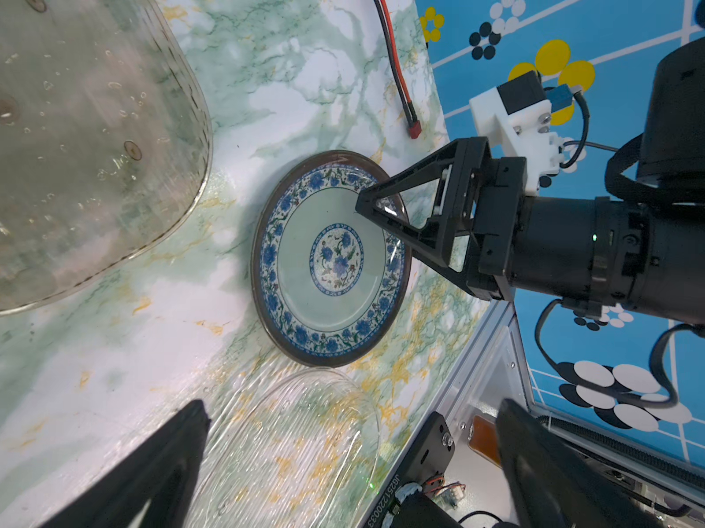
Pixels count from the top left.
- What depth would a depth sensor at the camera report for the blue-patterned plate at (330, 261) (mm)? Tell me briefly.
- Looking through the camera, the blue-patterned plate at (330, 261) is about 232 mm away.
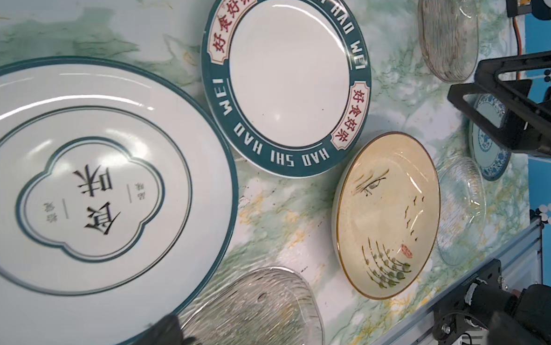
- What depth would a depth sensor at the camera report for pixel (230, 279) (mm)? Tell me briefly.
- Looking through the camera, pixel (230, 279) is about 294 mm away.
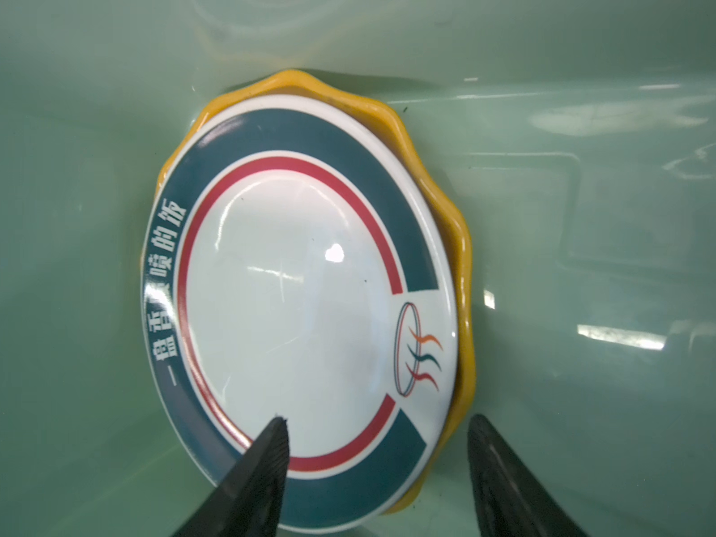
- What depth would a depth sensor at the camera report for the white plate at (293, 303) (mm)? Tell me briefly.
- Looking through the camera, the white plate at (293, 303) is about 143 mm away.
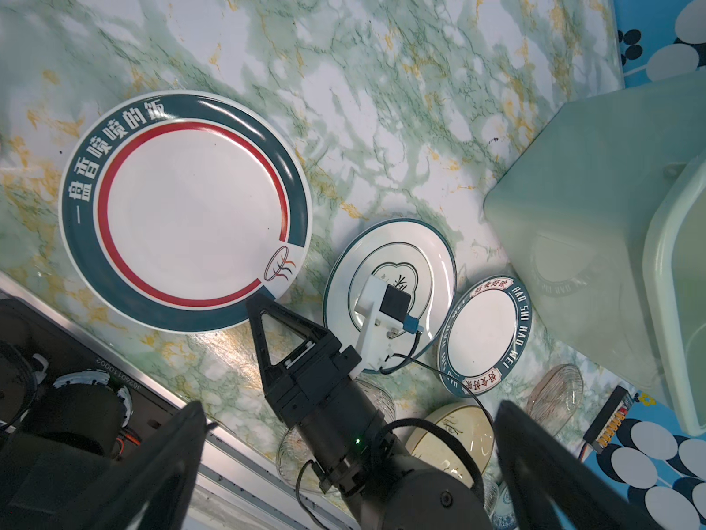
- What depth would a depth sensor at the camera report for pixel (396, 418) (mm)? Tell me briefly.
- Looking through the camera, pixel (396, 418) is about 436 mm away.
